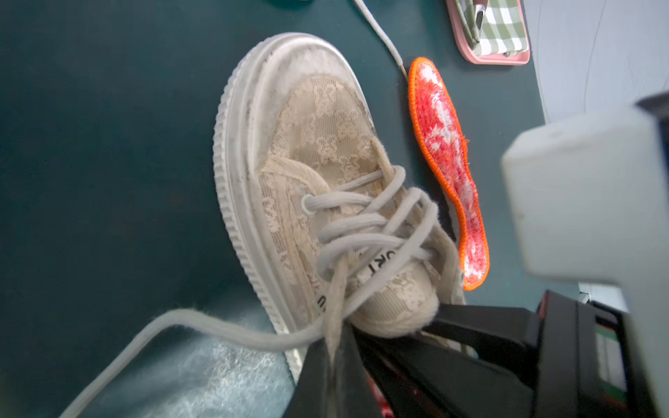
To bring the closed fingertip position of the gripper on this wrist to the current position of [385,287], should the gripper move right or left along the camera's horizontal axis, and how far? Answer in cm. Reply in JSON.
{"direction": "right", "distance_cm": 2.1}

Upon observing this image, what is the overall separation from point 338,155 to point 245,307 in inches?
3.90

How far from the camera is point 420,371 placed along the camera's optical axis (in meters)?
0.090

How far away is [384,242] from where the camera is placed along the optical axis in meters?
0.097

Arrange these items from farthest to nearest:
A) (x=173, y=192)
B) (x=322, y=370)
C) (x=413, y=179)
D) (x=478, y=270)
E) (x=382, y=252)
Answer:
(x=478, y=270), (x=413, y=179), (x=173, y=192), (x=382, y=252), (x=322, y=370)

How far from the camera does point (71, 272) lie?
100 mm

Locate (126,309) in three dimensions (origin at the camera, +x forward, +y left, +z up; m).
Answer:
(0.108, 0.095, -0.045)

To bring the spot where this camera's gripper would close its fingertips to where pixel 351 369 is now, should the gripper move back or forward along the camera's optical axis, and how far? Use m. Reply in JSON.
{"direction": "back", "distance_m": 0.026}

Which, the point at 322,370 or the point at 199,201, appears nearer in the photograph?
the point at 322,370

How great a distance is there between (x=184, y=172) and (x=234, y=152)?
1.10 inches

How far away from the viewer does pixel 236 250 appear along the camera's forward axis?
0.129m

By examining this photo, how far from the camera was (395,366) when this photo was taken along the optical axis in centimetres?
9.9

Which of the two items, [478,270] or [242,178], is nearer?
[242,178]

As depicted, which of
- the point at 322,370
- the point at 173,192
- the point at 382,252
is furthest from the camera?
the point at 173,192

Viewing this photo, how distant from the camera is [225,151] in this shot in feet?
0.419

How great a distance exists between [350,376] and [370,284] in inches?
1.15

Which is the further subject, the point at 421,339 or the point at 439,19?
the point at 439,19

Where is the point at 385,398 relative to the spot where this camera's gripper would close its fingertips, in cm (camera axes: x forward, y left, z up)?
(0.4, -2.3, -2.7)

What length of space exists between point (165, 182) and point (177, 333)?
0.072 meters

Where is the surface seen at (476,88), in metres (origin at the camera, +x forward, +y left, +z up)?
(0.303, -0.187, 0.140)

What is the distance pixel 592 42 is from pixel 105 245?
0.722 metres

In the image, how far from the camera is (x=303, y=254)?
0.117 meters

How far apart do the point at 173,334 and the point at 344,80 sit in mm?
173

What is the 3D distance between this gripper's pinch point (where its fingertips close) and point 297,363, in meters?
0.057

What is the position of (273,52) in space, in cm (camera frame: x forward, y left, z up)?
(13.9, 3.5, 8.4)

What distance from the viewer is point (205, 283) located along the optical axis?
4.93 inches

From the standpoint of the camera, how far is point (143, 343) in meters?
0.110
